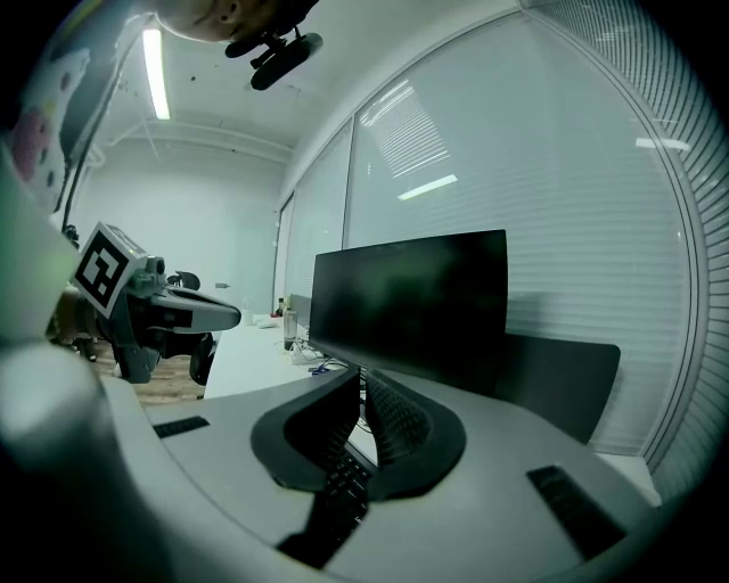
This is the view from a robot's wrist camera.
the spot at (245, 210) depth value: 238 centimetres
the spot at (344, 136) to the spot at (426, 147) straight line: 94 centimetres
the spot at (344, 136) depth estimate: 109 centimetres
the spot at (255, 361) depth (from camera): 62 centimetres
